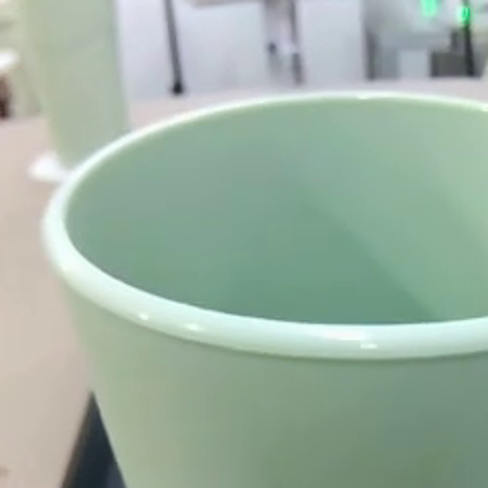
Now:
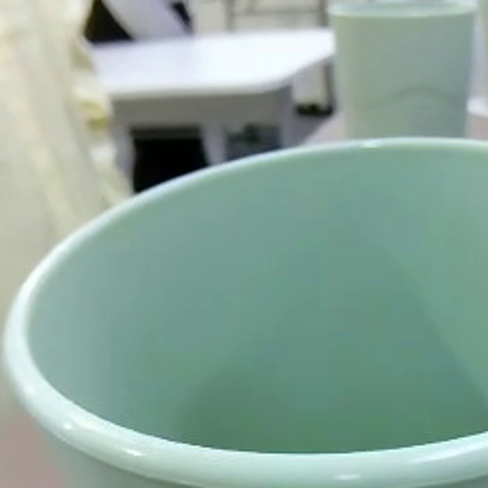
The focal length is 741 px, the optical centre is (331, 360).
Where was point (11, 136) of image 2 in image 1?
out of view
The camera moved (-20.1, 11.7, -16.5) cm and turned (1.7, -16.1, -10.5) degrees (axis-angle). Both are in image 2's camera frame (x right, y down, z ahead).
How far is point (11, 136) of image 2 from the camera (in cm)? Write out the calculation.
Same point in image 1: out of view, so can't triangulate
Depth ≈ 53.0 cm
